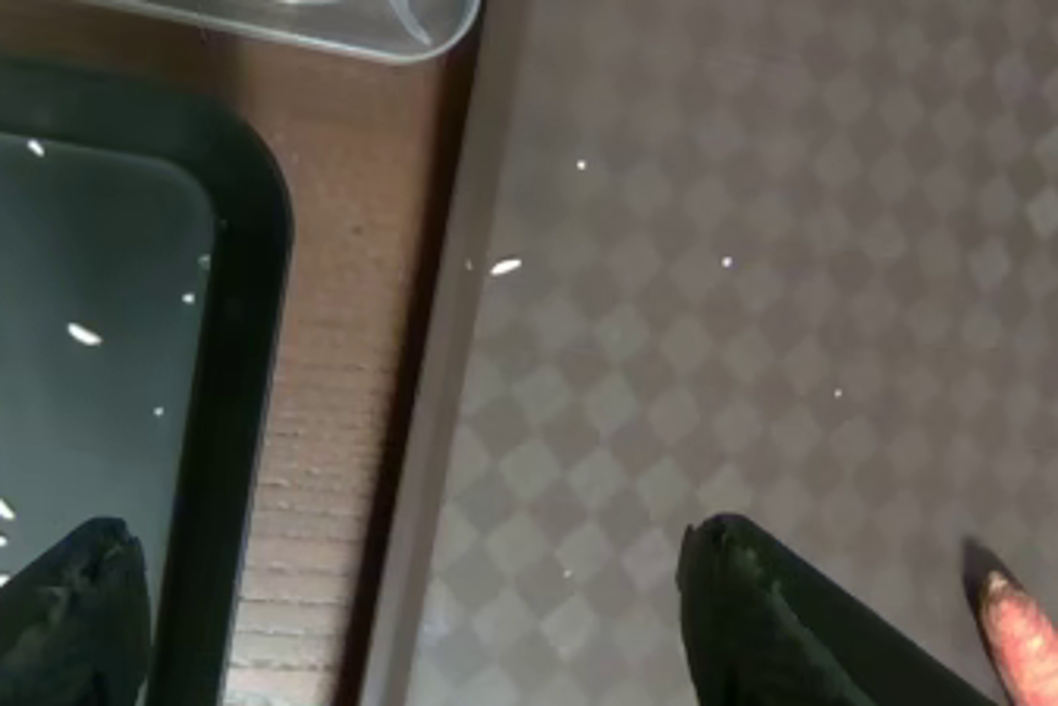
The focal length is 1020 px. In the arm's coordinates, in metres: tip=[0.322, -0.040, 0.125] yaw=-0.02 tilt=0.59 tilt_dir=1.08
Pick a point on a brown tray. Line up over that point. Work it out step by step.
Brown tray: pixel (933, 155)
Spot straight below the gripper: (231, 404)
Gap right in the picture ≈ 0.188 m
Gap up in the picture ≈ 0.061 m
Picture right, in the arm's axes = (cos(yaw), sin(yaw)) = (cos(-0.02), sin(-0.02)) = (1.000, -0.020)
Picture up, in the arm's axes = (-sin(yaw), cos(yaw)) = (0.020, 1.000)
Move = gap right × picture right + gap up × picture up = 0.188 × (1.000, -0.020) + 0.061 × (0.020, 1.000) = (0.189, 0.057) m
New position = tip + move = (0.322, -0.040) + (0.189, 0.057) = (0.511, 0.017) m
Distance to move = √(0.189² + 0.057²) = 0.197 m
Already lined up (within 0.02 m)? 0.197 ≥ 0.02, so no
